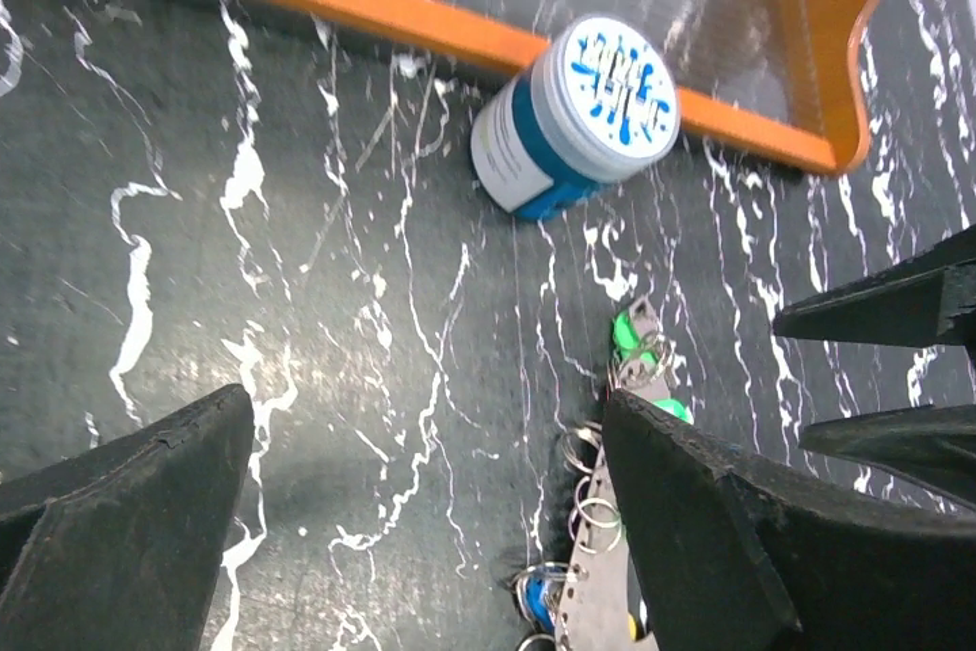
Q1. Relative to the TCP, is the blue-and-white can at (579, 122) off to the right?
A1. Yes

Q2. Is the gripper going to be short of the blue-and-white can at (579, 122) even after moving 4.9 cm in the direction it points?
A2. Yes

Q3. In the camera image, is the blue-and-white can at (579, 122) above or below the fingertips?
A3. Above

